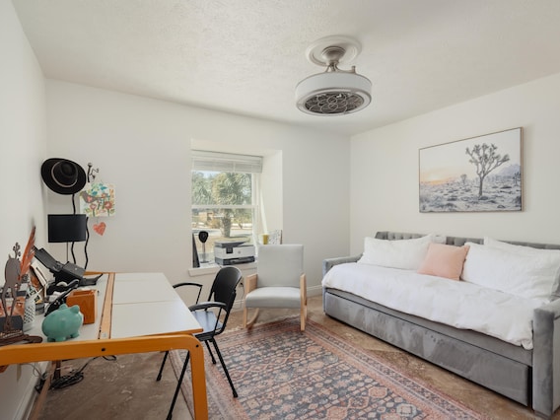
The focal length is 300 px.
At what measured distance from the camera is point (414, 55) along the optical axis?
2362 mm

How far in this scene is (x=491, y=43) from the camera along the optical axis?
2.16m

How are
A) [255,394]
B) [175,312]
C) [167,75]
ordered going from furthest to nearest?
[167,75], [255,394], [175,312]

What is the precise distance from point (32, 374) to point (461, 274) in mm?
3575

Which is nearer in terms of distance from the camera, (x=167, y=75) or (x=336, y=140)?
(x=167, y=75)

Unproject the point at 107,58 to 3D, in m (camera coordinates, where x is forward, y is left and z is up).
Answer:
(2.49, 1.39, 1.22)

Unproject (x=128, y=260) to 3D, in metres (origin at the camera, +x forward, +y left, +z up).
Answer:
(3.22, 1.58, -0.53)

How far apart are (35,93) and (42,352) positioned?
2.20 metres

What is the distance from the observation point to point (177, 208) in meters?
3.50

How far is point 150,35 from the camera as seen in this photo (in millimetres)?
2140

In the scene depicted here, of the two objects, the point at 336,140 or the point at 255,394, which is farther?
the point at 336,140

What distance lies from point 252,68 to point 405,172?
2.48 metres

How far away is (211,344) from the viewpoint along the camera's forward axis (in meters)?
2.96

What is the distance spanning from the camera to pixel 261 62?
2495 millimetres

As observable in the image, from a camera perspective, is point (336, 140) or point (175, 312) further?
point (336, 140)

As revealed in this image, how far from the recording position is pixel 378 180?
440 cm

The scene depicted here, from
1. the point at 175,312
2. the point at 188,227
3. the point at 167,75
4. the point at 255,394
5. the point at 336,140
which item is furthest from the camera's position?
the point at 336,140

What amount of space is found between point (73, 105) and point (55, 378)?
93.7 inches

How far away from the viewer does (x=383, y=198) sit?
432 centimetres

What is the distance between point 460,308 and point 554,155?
5.63 feet

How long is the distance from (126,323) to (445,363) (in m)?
2.33

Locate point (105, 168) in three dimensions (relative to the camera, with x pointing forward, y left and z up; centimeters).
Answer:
(313, 176, 43)

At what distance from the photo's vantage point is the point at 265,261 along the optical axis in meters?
3.68
